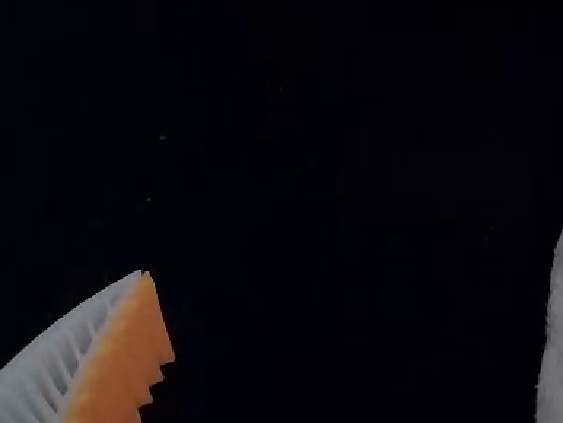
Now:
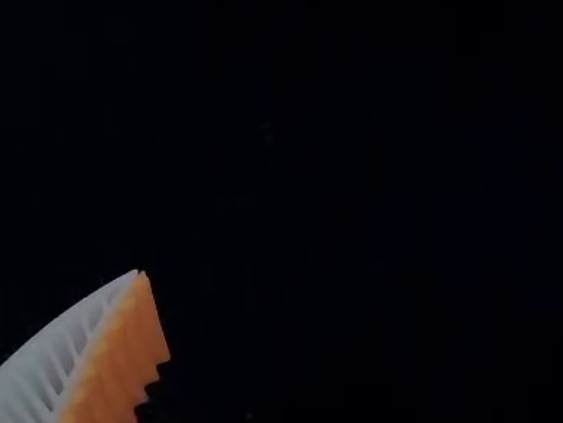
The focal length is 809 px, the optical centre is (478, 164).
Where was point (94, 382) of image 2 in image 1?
on the gripper
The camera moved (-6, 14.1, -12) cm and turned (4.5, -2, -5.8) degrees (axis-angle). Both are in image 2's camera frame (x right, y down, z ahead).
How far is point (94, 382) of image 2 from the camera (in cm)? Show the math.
Same point in image 1: it moves with the camera, so can't triangulate
Depth ≈ 9.2 cm
